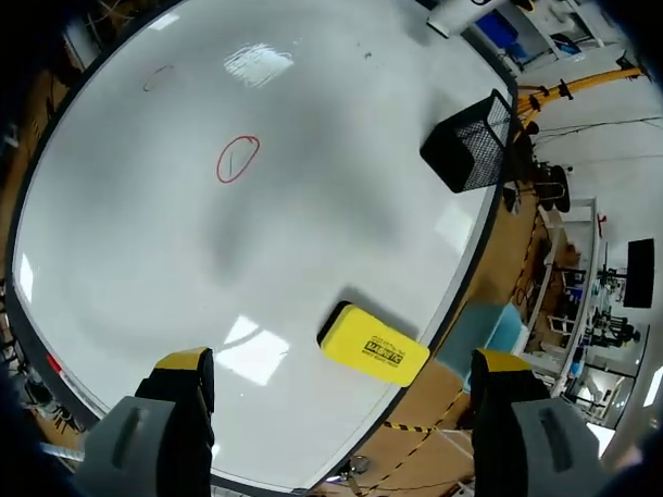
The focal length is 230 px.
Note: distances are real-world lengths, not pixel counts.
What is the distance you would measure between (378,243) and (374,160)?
82 millimetres

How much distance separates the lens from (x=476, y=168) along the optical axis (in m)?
0.184

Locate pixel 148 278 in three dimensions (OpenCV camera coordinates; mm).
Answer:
(-162, 25, 153)

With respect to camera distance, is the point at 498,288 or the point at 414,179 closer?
the point at 414,179

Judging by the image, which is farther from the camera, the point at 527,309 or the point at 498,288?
the point at 527,309

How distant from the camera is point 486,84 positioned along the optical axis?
28.3 centimetres

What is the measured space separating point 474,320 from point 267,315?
1338mm

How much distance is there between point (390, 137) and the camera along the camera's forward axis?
0.217 metres

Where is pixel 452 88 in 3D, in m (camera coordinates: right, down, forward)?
(0.180, -0.247, 0.250)

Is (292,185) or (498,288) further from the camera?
(498,288)

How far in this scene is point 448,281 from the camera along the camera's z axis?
23.9 centimetres

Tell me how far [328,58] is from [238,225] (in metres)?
0.212

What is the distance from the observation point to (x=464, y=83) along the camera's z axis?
0.855ft

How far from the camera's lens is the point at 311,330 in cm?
19.5

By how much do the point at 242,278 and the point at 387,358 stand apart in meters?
0.144

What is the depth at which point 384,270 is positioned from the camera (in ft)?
0.704

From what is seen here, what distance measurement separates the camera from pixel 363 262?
0.208m

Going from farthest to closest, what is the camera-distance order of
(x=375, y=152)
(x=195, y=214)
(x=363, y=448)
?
(x=363, y=448) → (x=375, y=152) → (x=195, y=214)

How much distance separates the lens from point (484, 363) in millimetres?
68

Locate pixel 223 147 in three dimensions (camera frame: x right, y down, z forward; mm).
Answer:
(-95, -89, 171)

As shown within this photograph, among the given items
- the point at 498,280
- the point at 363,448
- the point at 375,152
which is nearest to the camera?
the point at 375,152

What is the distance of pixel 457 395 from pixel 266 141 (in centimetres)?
195.5

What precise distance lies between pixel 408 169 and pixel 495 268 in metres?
1.622
